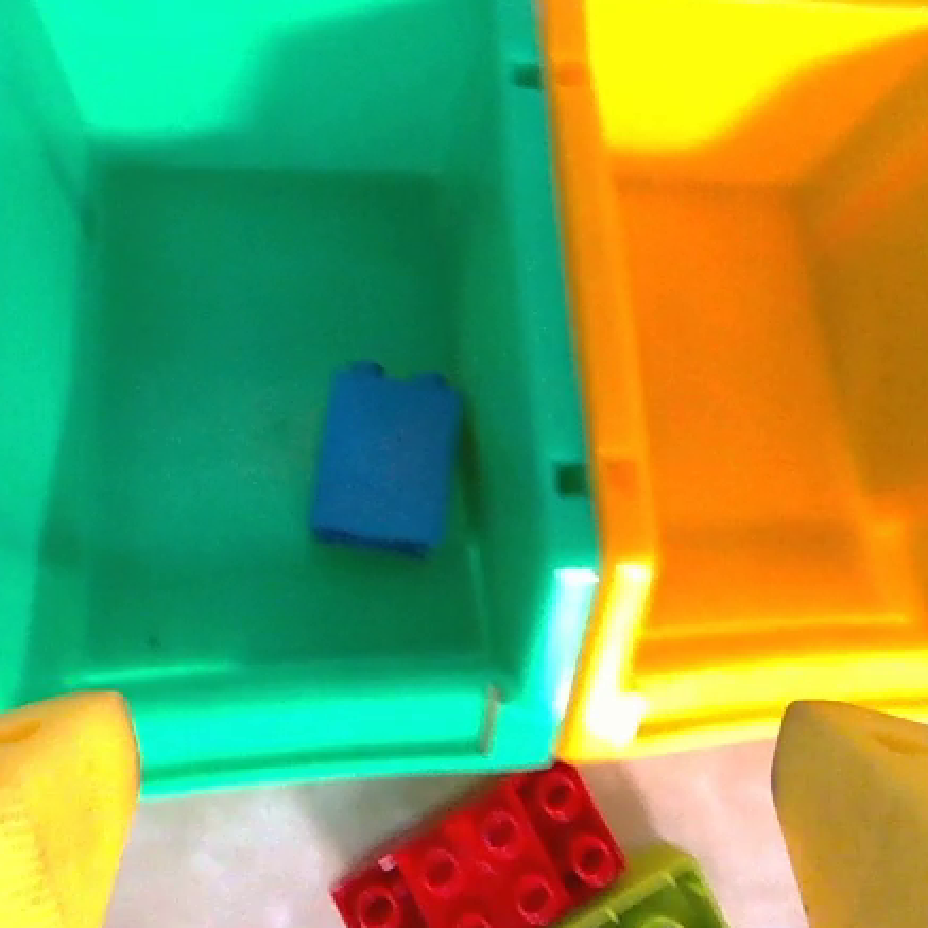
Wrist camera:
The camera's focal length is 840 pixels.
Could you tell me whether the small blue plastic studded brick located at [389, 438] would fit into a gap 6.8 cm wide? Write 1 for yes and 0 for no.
1
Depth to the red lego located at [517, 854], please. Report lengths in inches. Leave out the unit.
7.6
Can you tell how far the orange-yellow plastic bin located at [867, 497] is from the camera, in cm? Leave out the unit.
24.7
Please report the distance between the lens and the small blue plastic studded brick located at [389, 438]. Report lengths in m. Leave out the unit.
0.200
